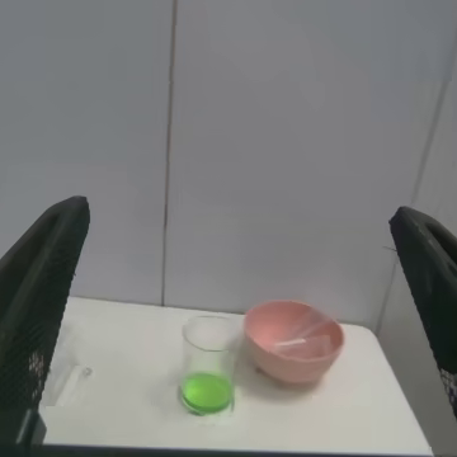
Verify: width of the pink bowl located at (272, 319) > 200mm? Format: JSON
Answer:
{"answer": false}
